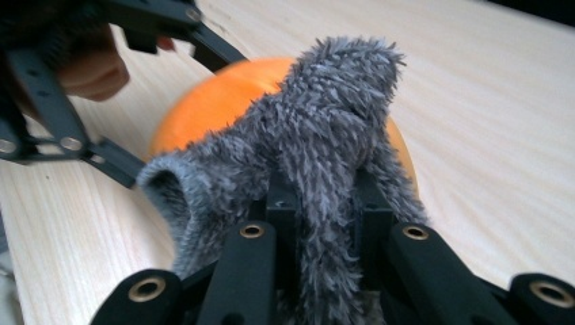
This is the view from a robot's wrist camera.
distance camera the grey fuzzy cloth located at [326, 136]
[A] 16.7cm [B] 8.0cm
B
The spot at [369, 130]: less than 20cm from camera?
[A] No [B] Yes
B
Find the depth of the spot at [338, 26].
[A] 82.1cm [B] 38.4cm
B
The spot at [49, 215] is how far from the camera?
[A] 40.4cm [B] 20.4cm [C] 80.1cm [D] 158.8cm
B
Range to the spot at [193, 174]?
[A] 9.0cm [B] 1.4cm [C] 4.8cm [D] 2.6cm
A
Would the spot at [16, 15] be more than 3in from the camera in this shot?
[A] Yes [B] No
A
